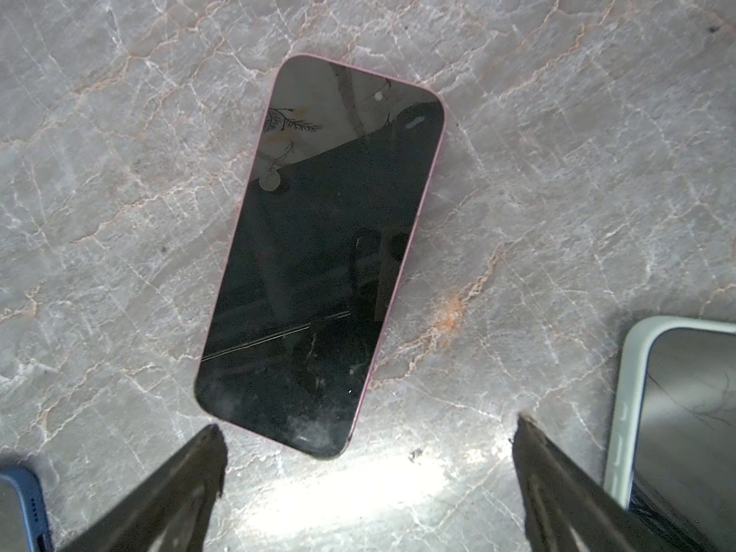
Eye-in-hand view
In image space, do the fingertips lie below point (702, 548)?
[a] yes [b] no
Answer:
b
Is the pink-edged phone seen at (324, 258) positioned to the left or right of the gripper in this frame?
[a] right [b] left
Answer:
b
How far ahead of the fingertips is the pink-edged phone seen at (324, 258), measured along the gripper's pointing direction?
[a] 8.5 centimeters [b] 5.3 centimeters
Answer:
b
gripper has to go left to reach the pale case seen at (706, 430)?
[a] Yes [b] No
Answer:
b
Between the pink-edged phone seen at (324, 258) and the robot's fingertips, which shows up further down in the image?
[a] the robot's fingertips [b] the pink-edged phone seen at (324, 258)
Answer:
a
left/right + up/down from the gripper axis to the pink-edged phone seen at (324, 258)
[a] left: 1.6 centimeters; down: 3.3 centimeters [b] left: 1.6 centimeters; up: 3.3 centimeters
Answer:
b
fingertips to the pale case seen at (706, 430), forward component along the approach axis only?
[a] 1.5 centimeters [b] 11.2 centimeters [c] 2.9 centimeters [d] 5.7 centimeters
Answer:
a
